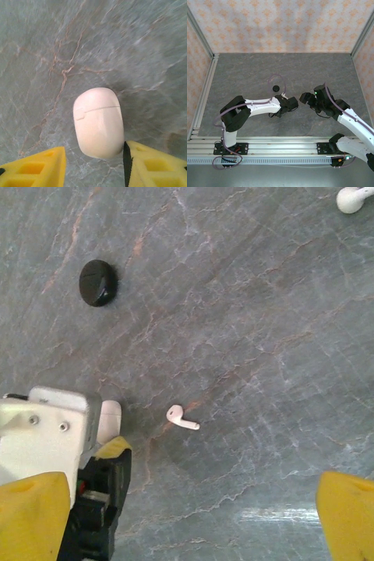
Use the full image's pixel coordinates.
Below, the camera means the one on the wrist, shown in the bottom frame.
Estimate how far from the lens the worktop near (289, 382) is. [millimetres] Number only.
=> 222
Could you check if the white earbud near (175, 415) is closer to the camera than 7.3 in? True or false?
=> false
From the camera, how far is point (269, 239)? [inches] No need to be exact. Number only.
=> 9
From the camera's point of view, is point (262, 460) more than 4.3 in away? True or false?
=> true
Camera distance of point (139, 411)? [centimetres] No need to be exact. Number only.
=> 32
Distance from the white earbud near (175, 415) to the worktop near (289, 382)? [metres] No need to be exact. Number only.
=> 0.11
